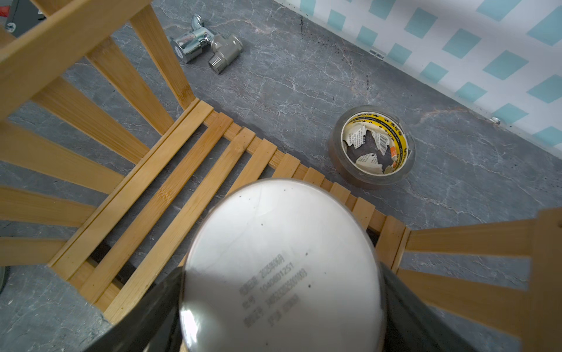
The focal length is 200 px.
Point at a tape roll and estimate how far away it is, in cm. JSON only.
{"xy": [369, 115], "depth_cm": 25.8}
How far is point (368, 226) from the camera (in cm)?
21.3
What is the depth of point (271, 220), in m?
0.094
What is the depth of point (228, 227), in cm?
9.5
